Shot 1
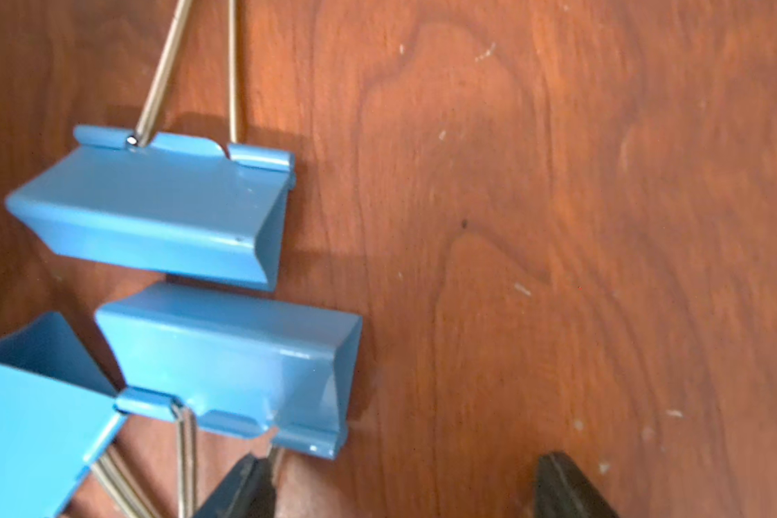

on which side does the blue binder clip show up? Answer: Left.
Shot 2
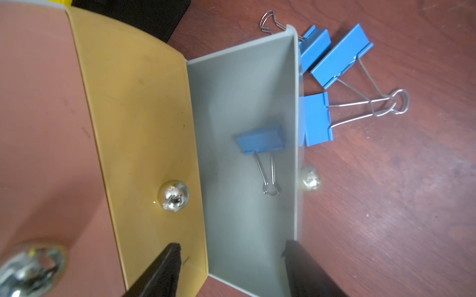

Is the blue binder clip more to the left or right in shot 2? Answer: Right.
